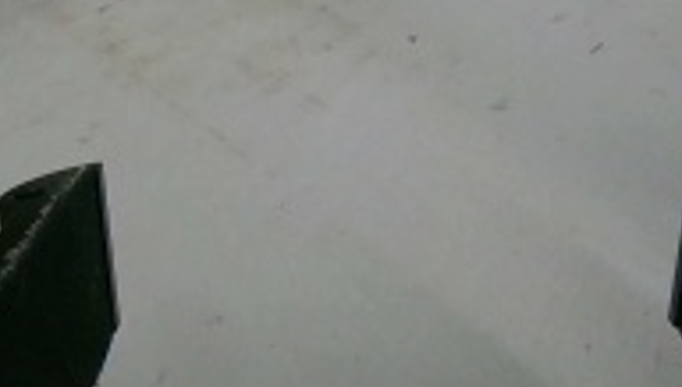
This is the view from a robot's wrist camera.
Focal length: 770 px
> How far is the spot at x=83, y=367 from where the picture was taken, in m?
The depth is 0.090 m.
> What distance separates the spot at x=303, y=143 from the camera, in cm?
Roughly 17.0 cm from the viewpoint.
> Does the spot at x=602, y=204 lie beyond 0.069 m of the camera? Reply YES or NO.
YES
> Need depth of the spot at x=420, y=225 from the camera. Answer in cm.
Close to 15.4 cm.
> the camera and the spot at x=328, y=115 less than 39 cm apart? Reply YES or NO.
YES
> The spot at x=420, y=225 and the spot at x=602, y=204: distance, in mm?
Close to 36 mm.
